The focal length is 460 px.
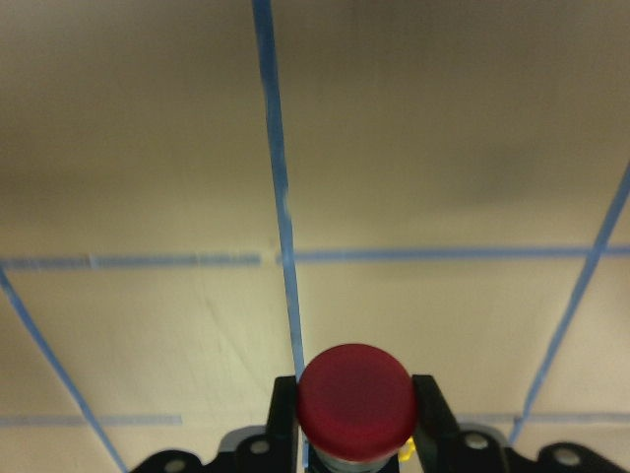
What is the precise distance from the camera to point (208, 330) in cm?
38.8

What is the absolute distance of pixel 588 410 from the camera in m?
0.46

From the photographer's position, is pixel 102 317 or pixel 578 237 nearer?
pixel 578 237

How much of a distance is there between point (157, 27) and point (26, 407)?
1.357 feet

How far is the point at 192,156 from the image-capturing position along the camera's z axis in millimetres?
289

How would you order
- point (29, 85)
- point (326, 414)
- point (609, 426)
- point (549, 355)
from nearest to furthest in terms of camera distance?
point (326, 414) → point (29, 85) → point (549, 355) → point (609, 426)

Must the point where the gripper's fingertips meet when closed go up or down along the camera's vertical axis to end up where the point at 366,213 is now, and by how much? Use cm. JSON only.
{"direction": "up", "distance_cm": 7.5}

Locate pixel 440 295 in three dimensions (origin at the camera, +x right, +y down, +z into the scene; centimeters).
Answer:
(9.7, 4.5, 36.1)

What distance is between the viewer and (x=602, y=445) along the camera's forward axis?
0.50 metres

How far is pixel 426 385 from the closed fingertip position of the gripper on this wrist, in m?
0.03

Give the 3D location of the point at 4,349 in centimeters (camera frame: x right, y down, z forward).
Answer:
(-27.9, 9.9, 40.5)

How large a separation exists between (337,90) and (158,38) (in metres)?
0.10

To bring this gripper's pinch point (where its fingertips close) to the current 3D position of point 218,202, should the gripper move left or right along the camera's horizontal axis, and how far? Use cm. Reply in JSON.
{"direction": "left", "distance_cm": 8.0}

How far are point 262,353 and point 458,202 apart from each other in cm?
21.5

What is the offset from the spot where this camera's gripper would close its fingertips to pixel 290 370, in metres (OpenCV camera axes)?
(-0.037, 0.063, 0.258)

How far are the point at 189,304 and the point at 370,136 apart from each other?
200mm

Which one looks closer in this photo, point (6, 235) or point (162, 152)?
point (162, 152)

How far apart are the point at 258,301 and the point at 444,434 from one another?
0.26 m

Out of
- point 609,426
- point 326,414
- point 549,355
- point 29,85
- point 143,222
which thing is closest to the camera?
point 326,414

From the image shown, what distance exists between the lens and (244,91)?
26.3 centimetres

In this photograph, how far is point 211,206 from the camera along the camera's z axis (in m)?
0.31

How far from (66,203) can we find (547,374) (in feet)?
1.40

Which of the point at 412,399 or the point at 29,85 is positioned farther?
the point at 29,85

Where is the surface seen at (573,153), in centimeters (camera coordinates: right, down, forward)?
(16.0, -5.3, 28.6)

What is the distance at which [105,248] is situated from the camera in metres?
0.34

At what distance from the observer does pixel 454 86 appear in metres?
0.26

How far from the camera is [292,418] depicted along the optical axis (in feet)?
0.43
